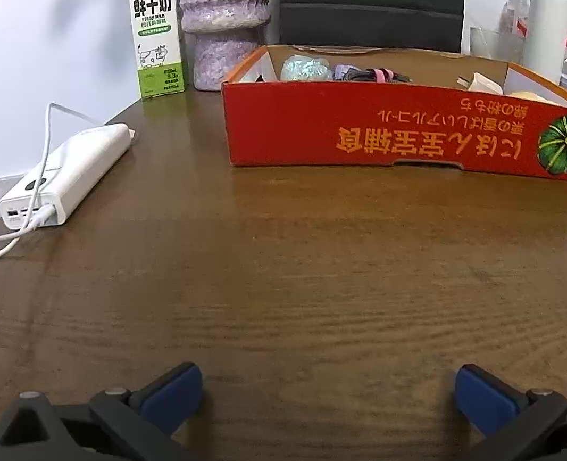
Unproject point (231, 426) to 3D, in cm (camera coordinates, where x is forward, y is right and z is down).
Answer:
(13.7, -2.1, 7.3)

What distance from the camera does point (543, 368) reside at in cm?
14.1

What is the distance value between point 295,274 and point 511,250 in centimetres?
13.2

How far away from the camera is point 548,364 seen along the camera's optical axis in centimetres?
14.2

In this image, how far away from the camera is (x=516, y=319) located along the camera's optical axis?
0.167m

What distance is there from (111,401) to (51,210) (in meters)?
0.224

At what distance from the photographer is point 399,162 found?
30.4 centimetres

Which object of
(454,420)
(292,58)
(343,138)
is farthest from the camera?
(292,58)

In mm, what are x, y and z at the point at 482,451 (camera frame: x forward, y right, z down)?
(59, 37, 41)

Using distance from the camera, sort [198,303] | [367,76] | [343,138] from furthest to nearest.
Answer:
1. [367,76]
2. [343,138]
3. [198,303]

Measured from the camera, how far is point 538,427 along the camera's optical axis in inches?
2.46

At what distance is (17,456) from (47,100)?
33.65 inches

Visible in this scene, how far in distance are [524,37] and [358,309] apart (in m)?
0.570

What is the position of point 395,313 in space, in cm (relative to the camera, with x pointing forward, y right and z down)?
(17.9, 5.2, 3.9)

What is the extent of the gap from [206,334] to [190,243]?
0.077 metres

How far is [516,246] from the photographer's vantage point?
0.705ft

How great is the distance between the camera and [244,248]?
23.0 cm

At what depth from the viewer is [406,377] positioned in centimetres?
14.9

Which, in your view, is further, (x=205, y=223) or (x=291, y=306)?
(x=205, y=223)

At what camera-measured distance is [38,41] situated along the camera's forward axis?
0.631 m

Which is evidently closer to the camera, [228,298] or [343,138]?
[228,298]

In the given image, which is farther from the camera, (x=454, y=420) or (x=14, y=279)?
(x=14, y=279)

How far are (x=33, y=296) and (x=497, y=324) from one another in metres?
0.261
